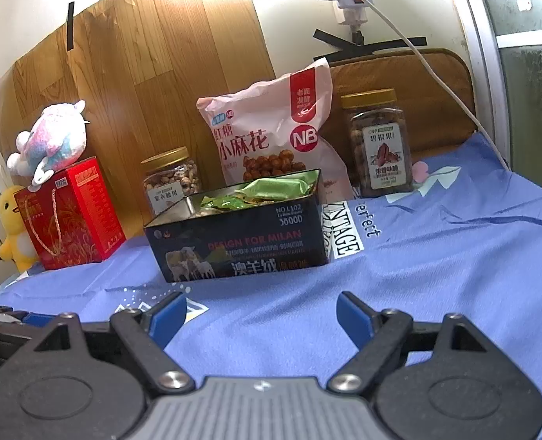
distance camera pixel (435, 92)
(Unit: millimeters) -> 452 millimeters.
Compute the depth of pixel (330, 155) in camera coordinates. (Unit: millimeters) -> 440 millimeters.
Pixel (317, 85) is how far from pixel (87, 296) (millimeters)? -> 483 millimeters.
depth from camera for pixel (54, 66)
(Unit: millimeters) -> 466 millimeters.
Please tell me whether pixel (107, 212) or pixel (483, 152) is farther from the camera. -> Pixel (107, 212).
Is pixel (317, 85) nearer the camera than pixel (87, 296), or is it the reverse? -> Pixel (87, 296).
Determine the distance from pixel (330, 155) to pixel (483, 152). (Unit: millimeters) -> 300 millimeters.
